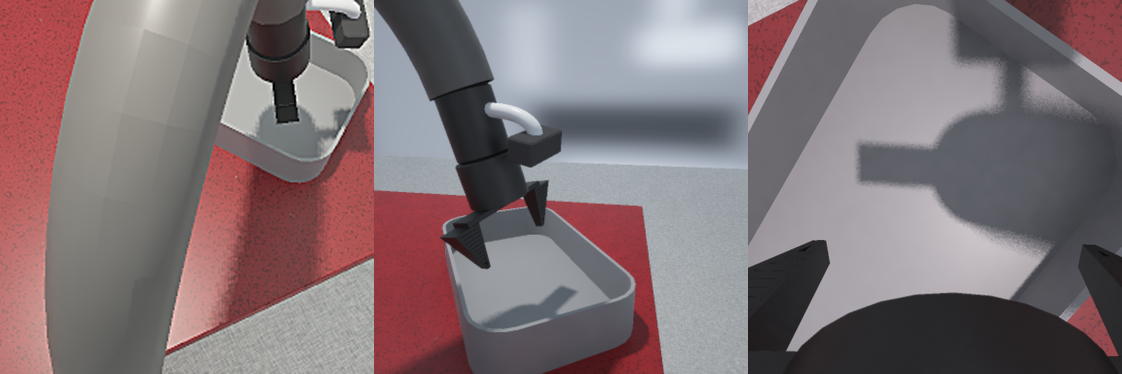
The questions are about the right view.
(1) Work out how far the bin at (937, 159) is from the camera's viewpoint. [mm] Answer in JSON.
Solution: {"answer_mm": 202}
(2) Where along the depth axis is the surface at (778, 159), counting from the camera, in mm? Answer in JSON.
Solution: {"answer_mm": 202}
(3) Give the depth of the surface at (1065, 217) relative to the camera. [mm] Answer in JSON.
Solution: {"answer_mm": 191}
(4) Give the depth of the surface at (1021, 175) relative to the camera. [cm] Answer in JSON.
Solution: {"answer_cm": 19.3}
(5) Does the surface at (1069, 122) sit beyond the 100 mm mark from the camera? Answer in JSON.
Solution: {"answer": true}
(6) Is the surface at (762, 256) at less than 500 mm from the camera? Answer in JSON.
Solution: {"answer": true}
